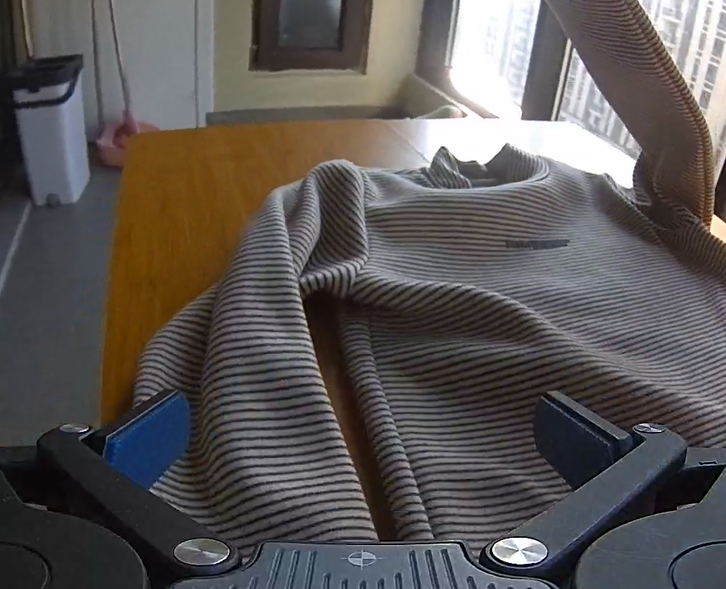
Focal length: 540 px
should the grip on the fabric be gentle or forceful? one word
Gentle

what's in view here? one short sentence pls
A striped long-sleeved top on a wooden table, with a white bin, a pink dustpan-like item and a window behind.

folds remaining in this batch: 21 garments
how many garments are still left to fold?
There are 21 garments left to fold.

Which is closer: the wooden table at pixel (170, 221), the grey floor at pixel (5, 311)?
wooden table

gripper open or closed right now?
Open, jaws wide apart

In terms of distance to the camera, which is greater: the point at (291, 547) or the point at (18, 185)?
point at (18, 185)

